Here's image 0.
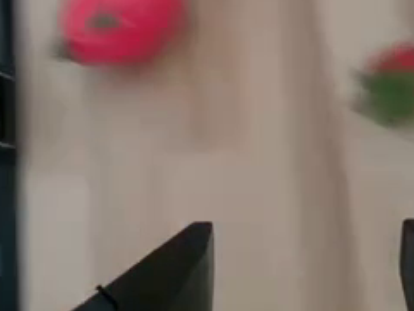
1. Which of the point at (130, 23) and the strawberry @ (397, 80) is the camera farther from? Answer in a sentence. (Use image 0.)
The point at (130, 23) is deeper.
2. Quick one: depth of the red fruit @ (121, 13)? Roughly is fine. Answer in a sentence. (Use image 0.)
The red fruit @ (121, 13) sits about 0.27 m away.
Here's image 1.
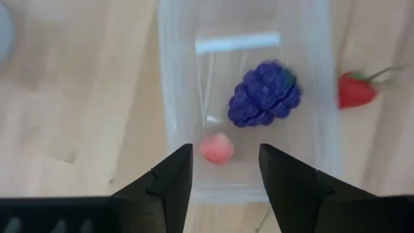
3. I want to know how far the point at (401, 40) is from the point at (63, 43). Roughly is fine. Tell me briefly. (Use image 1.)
Roughly 0.34 m.
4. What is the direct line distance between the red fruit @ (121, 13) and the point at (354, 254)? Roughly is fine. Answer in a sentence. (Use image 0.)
I get 0.16 m.
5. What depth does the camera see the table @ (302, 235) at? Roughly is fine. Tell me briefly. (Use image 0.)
Around 0.26 m.
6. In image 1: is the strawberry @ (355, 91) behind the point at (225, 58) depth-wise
no
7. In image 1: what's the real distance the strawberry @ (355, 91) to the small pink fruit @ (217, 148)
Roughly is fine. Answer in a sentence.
It comes to 0.12 m.
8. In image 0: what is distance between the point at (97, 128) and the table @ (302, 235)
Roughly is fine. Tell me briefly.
Close to 0.13 m.
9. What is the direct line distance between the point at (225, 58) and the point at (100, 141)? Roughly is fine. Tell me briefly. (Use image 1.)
approx 0.16 m
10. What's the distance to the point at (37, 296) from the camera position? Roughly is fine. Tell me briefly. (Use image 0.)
Estimated at 0.31 m.
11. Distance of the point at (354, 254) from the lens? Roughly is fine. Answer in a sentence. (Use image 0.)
I'd estimate 0.25 m.
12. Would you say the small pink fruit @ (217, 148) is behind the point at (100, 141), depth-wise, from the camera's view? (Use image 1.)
no
